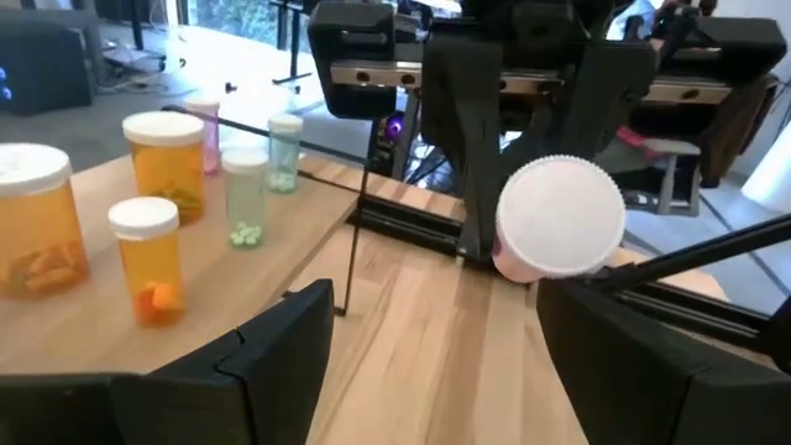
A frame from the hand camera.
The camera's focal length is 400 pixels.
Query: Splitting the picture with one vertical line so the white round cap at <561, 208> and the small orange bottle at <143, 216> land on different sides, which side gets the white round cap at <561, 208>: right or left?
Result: right
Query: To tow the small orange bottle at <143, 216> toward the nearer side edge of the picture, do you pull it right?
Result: no
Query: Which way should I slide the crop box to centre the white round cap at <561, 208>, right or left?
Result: right
